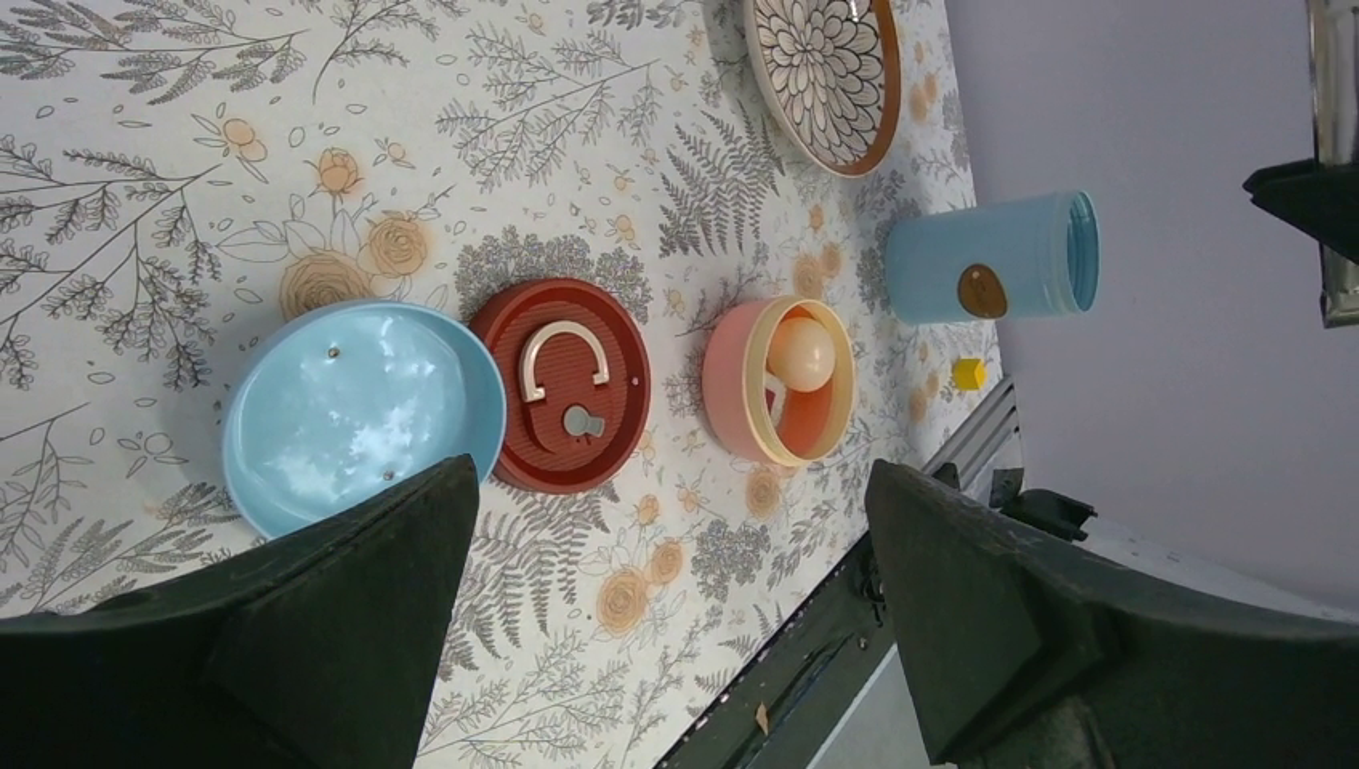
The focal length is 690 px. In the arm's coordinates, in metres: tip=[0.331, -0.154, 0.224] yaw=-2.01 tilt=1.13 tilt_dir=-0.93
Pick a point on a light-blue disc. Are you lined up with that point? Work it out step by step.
Light-blue disc: at (361, 409)
Where the gripper would land if lowered straight down: (337, 452)
Error right in the picture ≈ 0.008 m
Error up in the picture ≈ 0.018 m
Picture right, in the arm's axes = (cos(yaw), sin(yaw)) = (cos(-2.01), sin(-2.01)) = (-0.425, -0.905)
Picture up, in the arm's axes = (-sin(yaw), cos(yaw)) = (0.905, -0.425)
Move = error right * picture right + error up * picture up = 0.008 * (-0.425, -0.905) + 0.018 * (0.905, -0.425) = (0.013, -0.015) m
Goal = tip + move = (0.331, -0.154) + (0.013, -0.015) = (0.344, -0.169) m
Distance to move = sqrt(0.013^2 + (-0.015)^2) = 0.01985 m
Lined up (within 0.02 m)? 0.01985 < 0.02, so yes
